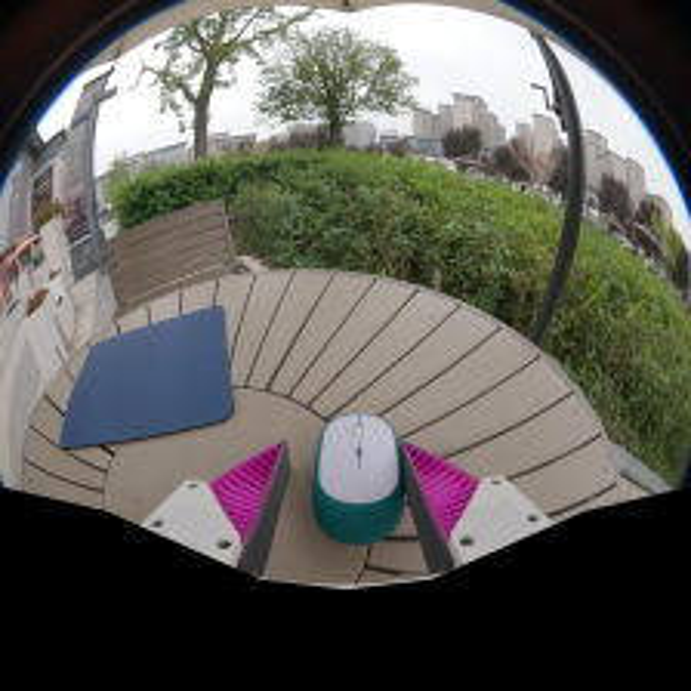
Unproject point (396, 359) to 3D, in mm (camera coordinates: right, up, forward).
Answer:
(54, -16, 285)

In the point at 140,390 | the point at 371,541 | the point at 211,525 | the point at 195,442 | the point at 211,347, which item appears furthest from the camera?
the point at 211,347

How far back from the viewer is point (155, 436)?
194 mm

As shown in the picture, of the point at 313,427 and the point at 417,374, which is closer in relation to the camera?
the point at 313,427

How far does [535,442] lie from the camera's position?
19.4 cm

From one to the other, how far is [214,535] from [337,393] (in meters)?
0.19

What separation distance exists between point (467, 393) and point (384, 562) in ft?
0.58

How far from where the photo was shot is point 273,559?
0.13 metres

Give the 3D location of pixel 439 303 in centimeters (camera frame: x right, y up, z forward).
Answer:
(13.8, 6.0, 38.0)

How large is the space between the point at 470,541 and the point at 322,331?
28.1 cm

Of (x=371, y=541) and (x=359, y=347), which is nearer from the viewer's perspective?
(x=371, y=541)

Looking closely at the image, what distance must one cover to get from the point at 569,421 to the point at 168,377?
442 millimetres

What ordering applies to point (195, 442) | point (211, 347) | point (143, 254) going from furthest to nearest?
point (143, 254) > point (211, 347) > point (195, 442)

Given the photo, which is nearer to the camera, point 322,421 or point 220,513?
point 220,513

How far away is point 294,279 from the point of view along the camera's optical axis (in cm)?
43.2

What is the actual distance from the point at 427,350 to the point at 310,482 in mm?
194

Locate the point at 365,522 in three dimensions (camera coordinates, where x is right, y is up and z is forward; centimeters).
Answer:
(1.1, -10.0, 12.7)

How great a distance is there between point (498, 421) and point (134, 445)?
1.144 ft

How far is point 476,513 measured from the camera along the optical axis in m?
0.08

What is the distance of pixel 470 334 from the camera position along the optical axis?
12.66 inches

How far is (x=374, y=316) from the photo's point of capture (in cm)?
34.9

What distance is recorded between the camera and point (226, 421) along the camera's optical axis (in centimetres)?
21.9

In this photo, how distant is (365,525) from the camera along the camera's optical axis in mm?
128
